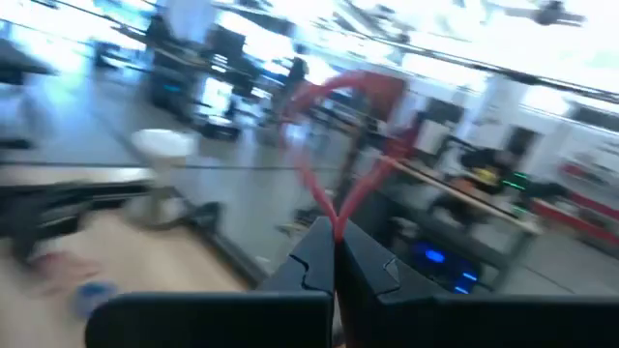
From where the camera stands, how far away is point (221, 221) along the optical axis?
0.71 meters

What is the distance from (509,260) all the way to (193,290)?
7.861 ft

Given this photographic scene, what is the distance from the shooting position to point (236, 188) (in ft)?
10.25

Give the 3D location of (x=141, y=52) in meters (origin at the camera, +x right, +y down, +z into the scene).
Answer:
(-2.232, -1.664, 4.181)

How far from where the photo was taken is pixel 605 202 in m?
2.75

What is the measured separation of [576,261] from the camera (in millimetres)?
3095

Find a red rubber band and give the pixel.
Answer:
(339, 101)

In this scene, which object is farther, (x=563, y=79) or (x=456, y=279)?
(x=563, y=79)

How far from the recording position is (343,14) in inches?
132.83

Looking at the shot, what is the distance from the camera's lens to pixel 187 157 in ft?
1.86

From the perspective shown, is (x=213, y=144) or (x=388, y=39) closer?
(x=388, y=39)

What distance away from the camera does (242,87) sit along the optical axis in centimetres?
407.5

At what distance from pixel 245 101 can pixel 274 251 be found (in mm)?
2471

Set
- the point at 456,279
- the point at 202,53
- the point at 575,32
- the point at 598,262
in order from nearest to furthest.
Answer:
the point at 456,279 → the point at 575,32 → the point at 598,262 → the point at 202,53

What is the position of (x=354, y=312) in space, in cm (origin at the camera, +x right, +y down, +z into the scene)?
(1.2, 3.3, 7.6)

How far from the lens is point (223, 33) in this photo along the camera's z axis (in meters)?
3.94

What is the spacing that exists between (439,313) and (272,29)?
4194 millimetres

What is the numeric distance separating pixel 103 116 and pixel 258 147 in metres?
1.92
